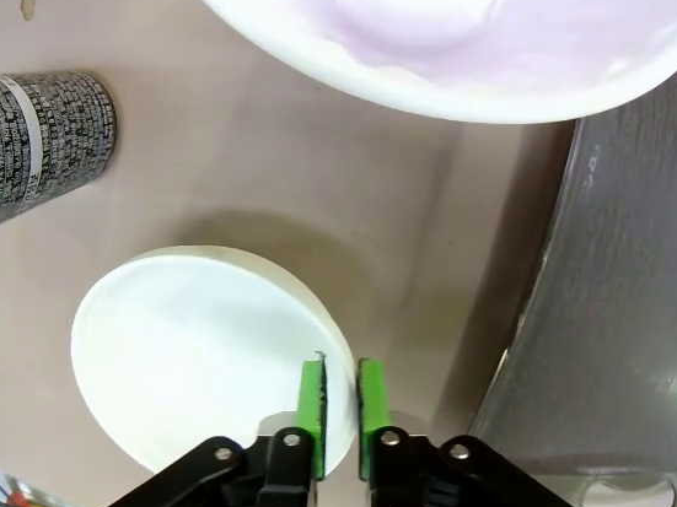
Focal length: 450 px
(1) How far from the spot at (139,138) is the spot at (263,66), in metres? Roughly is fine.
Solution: 0.06
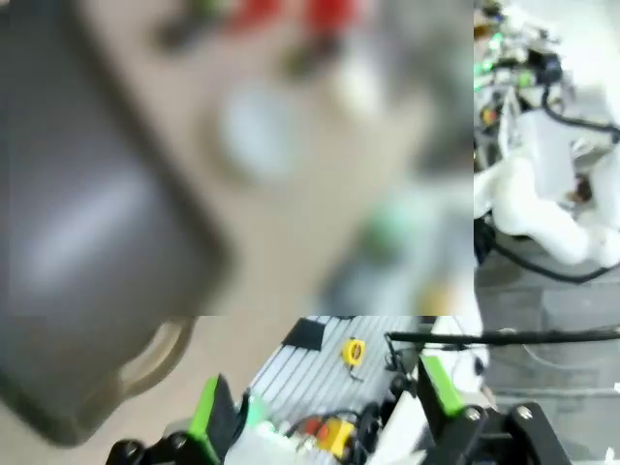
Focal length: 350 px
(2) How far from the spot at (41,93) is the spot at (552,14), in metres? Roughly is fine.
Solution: 3.87
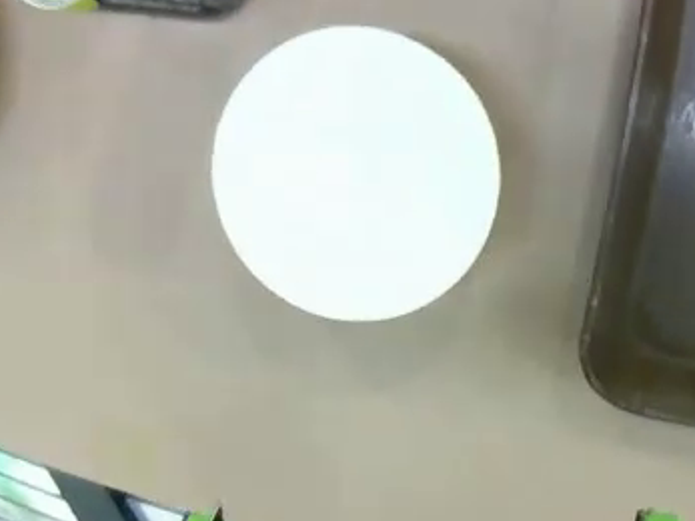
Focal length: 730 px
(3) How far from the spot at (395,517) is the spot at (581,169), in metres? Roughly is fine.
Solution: 0.20
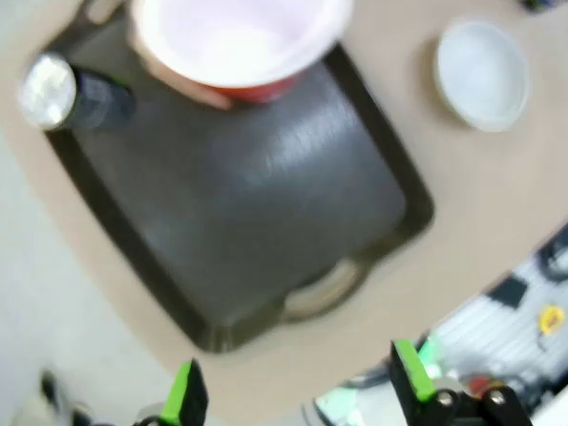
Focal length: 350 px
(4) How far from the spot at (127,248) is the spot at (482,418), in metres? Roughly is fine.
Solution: 0.32
